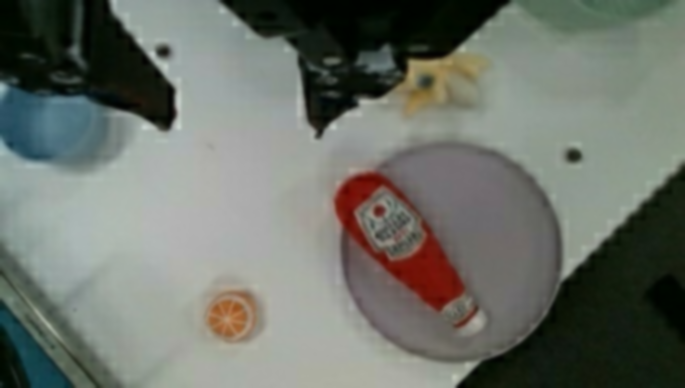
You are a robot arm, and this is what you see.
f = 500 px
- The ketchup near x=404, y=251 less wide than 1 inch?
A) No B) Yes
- A
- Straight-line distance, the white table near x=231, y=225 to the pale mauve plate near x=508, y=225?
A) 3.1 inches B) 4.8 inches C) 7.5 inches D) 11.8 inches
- D
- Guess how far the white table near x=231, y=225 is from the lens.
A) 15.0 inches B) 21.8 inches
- B
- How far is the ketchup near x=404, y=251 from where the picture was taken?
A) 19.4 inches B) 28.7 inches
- A
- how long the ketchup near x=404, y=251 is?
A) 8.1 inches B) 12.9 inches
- A
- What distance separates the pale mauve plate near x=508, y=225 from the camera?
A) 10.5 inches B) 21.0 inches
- B
